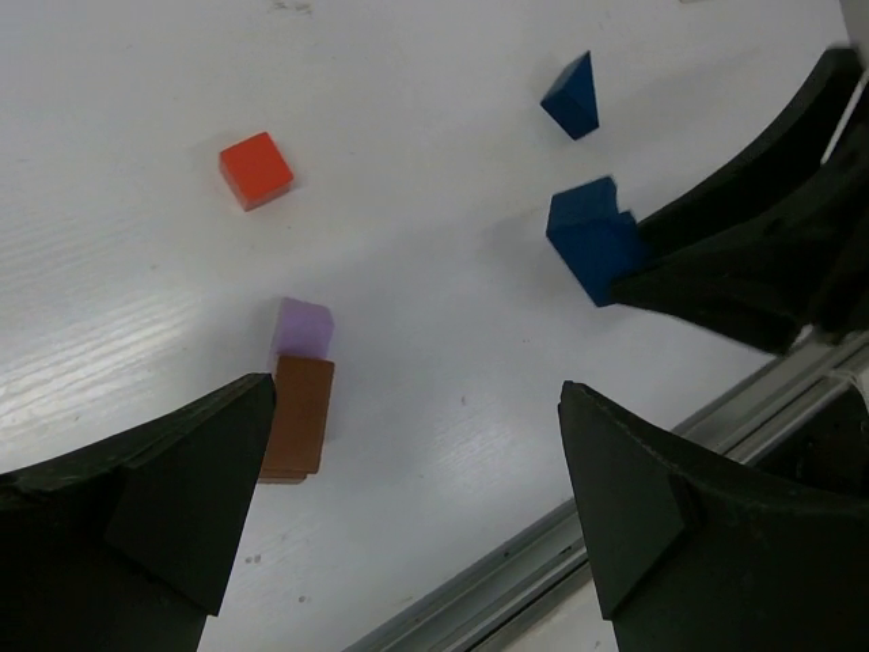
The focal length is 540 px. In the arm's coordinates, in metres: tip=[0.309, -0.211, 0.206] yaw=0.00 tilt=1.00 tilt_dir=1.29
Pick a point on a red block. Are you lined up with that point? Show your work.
Red block: at (255, 169)
Where the gripper would land if lowered straight down: (316, 377)
Error right in the picture ≈ -0.032 m
Error up in the picture ≈ 0.112 m
Picture right, in the arm's axes = (cos(yaw), sin(yaw)) = (cos(0.00), sin(0.00)) = (1.000, 0.000)
Picture up, in the arm's axes = (-sin(yaw), cos(yaw)) = (0.000, 1.000)
Move = error right * picture right + error up * picture up = -0.032 * (1.000, 0.000) + 0.112 * (0.000, 1.000) = (-0.032, 0.112) m
Target = tip + move = (0.309, -0.211) + (-0.032, 0.112) = (0.277, -0.099) m
Distance to move = sqrt((-0.032)^2 + 0.112^2) = 0.116 m
Lined up (within 0.02 m)? 0.116 >= 0.02, so no
